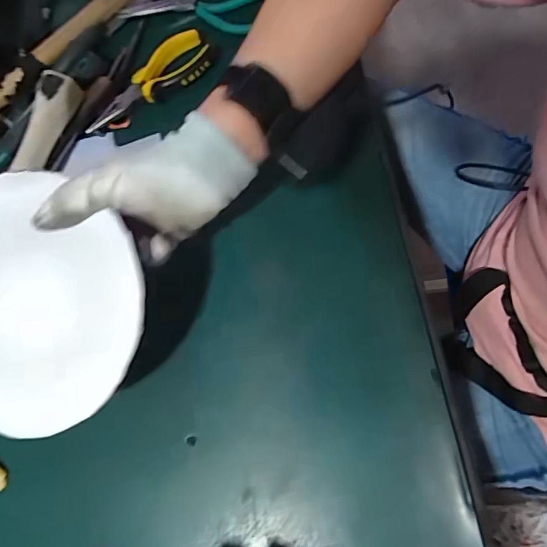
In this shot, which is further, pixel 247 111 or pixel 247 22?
pixel 247 22

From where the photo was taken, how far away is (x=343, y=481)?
358 millimetres

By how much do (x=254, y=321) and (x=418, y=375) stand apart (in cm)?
15.5

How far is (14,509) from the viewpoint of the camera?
1.277 ft

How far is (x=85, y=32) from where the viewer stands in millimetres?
497

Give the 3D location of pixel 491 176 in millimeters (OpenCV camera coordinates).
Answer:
(284, -126, 558)

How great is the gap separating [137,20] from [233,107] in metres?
0.28

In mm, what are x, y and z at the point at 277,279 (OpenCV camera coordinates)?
(4, 6, 400)

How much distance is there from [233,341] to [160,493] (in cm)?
14.1

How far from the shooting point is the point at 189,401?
0.39m

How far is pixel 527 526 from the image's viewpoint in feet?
2.55

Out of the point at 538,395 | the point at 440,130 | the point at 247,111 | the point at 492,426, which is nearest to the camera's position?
the point at 247,111

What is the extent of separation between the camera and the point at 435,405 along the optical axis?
1.219 ft

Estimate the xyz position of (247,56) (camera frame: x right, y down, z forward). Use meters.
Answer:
(-0.018, -0.154, 0.315)

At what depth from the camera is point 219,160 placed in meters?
0.31

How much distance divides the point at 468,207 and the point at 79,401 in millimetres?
500

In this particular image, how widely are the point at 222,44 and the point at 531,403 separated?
50.2 cm

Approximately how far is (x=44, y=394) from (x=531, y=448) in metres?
0.50

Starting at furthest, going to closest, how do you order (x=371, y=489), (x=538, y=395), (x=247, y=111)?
(x=538, y=395) > (x=371, y=489) > (x=247, y=111)

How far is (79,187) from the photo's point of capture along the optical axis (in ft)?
1.00

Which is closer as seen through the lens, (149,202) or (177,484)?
(149,202)

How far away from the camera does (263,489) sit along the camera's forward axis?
363mm

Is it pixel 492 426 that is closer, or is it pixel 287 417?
pixel 287 417
